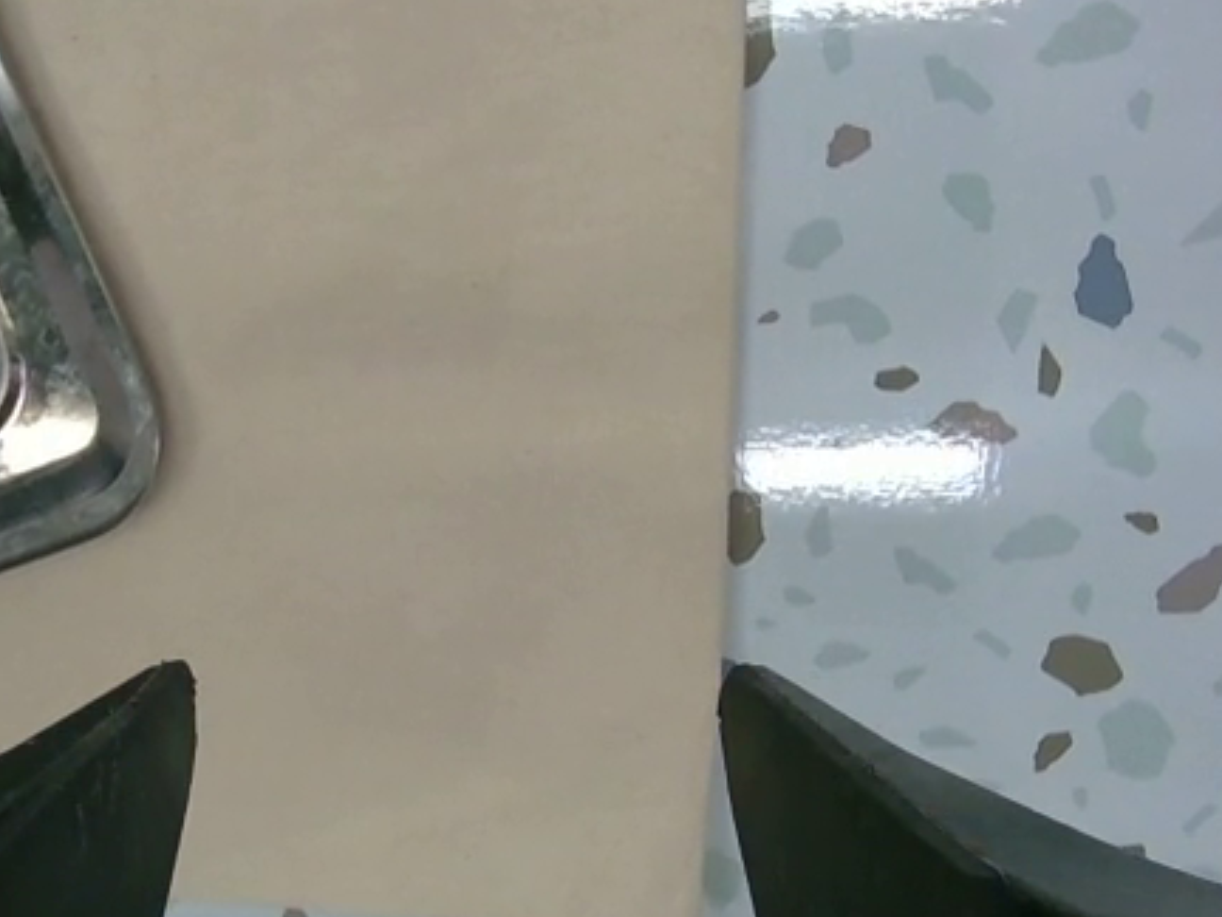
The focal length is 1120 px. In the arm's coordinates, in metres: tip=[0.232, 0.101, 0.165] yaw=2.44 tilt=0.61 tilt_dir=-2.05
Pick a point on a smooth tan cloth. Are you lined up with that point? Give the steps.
Smooth tan cloth: at (391, 123)
Where the gripper would land if it went straight down: (555, 464)
Gap right in the image: about -0.041 m
Gap up in the image: about 0.086 m
Image right, in the arm's axes = (cos(yaw), sin(yaw)) = (cos(2.44), sin(2.44)) = (-0.764, 0.645)
Image up, in the arm's axes = (-sin(yaw), cos(yaw)) = (-0.645, -0.764)
Move = gap right * image right + gap up * image up = -0.041 * (-0.764, 0.645) + 0.086 * (-0.645, -0.764) = (-0.024, -0.092) m
Target = tip + move = (0.232, 0.101) + (-0.024, -0.092) = (0.208, 0.009) m
Length of the move = sqrt((-0.024)^2 + (-0.092)^2) = 0.095 m
Lined up (within 0.02 m)? 0.095 >= 0.02, so no
